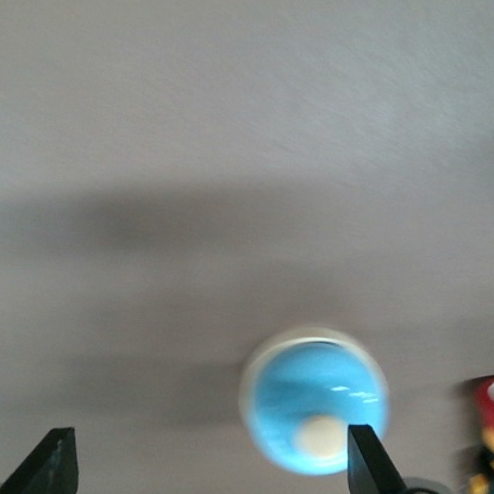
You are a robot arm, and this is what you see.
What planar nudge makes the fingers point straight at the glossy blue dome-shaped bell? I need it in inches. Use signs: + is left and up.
-1.5, 0.4
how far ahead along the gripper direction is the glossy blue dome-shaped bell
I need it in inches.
0.8
